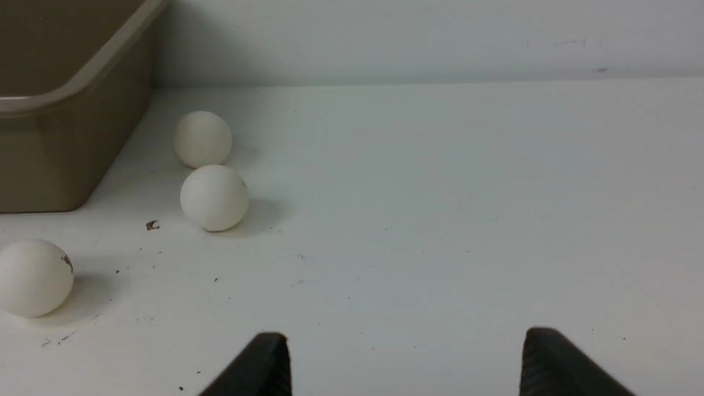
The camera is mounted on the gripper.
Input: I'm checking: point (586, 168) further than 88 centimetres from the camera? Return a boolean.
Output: False
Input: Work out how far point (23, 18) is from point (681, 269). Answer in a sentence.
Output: It's about 52.4 centimetres.
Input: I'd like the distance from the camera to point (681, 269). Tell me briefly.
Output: Roughly 36.5 centimetres.
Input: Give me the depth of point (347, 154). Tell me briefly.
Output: About 48.8 centimetres.
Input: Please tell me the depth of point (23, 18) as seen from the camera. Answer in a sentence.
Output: Its depth is about 55.5 centimetres.
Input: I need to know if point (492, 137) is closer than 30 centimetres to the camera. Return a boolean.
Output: False
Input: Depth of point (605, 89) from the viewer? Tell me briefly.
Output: 55.9 centimetres or so.
